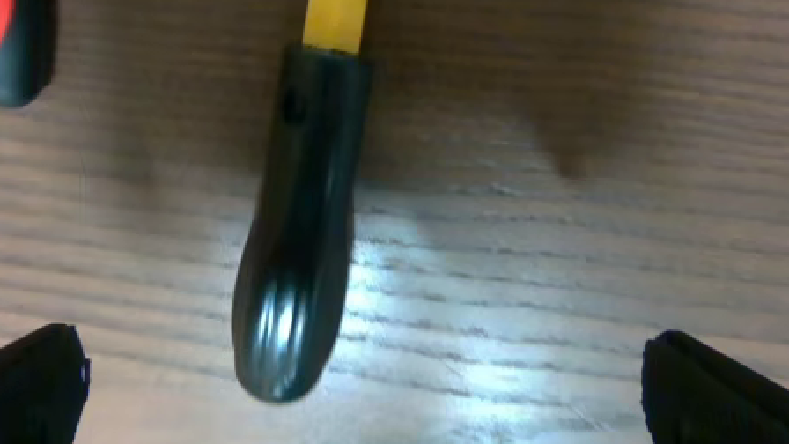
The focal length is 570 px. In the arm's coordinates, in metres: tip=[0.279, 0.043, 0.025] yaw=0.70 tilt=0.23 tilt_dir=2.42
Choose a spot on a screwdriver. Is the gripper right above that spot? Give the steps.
Screwdriver: pixel (287, 300)
Spot straight below the gripper: (367, 267)
Gap right in the image ≈ -0.015 m
Gap up in the image ≈ 0.002 m
Image right, in the arm's axes = (cos(yaw), sin(yaw)) = (cos(0.70), sin(0.70)) = (0.765, 0.644)
Image up, in the arm's axes = (-sin(yaw), cos(yaw)) = (-0.644, 0.765)
Move = gap right × image right + gap up × image up = -0.015 × (0.765, 0.644) + 0.002 × (-0.644, 0.765) = (-0.013, -0.008) m
Target = tip + move = (0.279, 0.043) + (-0.013, -0.008) = (0.266, 0.035) m
Distance to move = √((-0.013)² + (-0.008)²) = 0.015 m
Lined up (within 0.02 m)? 0.015 < 0.02, so yes
